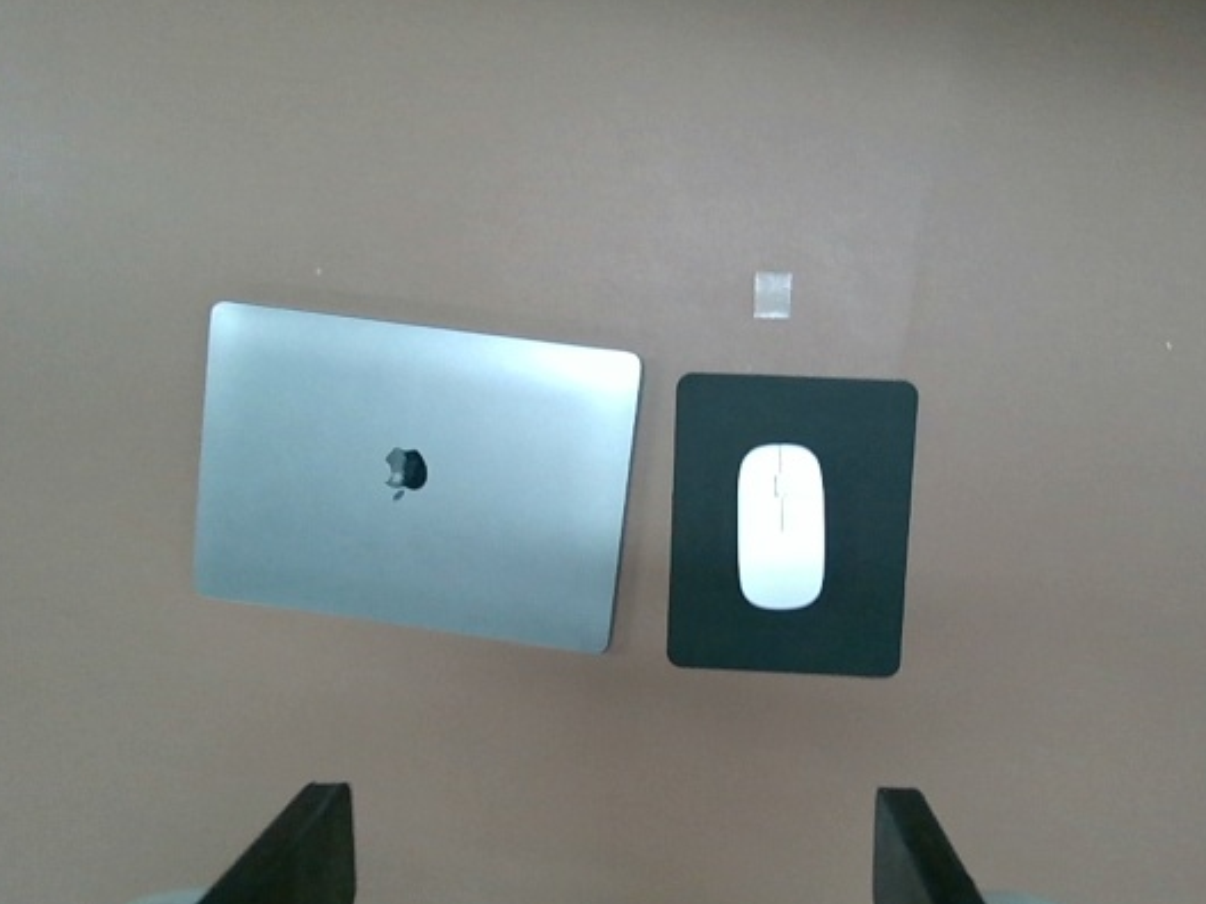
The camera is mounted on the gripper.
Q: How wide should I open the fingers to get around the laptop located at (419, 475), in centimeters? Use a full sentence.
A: The breadth of the laptop located at (419, 475) is about 21.0 centimeters.
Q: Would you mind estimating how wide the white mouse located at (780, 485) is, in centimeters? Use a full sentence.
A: To grasp the white mouse located at (780, 485), the gripper must open about 5.8 centimeters.
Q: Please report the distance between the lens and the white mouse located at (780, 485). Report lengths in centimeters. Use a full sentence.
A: From the viewpoint of this photo, the white mouse located at (780, 485) is 60.9 centimeters away.
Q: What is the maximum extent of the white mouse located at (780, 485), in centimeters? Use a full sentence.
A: In real life, the white mouse located at (780, 485) is about 11.6 centimeters long.
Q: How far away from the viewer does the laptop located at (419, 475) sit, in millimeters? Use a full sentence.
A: From where the picture was taken, the laptop located at (419, 475) is about 617 millimeters away.
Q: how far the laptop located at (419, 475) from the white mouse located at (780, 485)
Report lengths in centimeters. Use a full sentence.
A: The estimated distance from the white mouse located at (780, 485) to the laptop located at (419, 475) is 25.0 centimeters.
